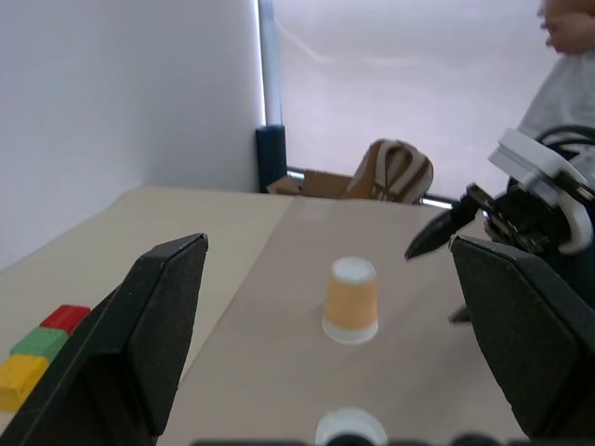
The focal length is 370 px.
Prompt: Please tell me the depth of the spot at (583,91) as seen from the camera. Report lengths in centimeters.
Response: 90.4 cm or so.

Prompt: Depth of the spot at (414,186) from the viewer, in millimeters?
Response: I'd estimate 1321 mm.

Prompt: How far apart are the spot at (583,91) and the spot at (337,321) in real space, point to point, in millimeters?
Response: Looks like 931 mm.

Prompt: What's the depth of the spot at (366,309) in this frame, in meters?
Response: Somewhere near 0.426 m.

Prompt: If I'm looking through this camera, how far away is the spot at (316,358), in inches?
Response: I'd estimate 16.4 in.

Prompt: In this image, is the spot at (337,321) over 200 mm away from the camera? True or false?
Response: true

